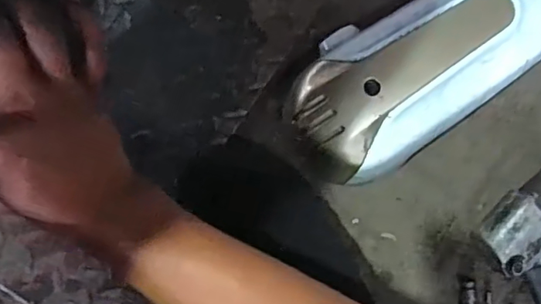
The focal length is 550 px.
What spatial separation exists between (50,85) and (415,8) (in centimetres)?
48.1

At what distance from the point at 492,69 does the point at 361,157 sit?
202 millimetres

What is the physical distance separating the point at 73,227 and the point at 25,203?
0.03 metres

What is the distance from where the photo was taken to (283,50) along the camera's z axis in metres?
0.74

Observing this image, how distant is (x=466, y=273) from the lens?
69.7 centimetres

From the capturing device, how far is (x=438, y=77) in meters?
0.66

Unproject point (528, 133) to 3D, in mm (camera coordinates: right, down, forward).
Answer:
(356, -26, 722)

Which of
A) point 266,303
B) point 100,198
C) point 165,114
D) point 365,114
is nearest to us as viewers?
point 266,303

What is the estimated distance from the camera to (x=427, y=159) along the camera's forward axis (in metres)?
0.72

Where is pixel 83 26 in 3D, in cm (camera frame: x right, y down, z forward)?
(-11.1, -7.5, 34.6)

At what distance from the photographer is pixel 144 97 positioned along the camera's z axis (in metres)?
0.74

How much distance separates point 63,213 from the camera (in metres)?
0.35

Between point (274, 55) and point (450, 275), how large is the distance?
375mm

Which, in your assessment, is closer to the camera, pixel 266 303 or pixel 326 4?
pixel 266 303

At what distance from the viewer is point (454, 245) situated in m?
0.70

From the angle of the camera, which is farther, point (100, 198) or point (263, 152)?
point (263, 152)

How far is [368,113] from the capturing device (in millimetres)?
648

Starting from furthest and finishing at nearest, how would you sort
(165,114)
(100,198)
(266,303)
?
(165,114) > (100,198) > (266,303)

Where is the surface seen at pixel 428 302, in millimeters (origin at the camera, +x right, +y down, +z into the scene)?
(209, 199, 704)

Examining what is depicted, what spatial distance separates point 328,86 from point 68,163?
0.37m

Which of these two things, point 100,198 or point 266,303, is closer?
point 266,303

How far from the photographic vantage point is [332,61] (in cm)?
67.0

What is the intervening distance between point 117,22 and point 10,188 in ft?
1.52
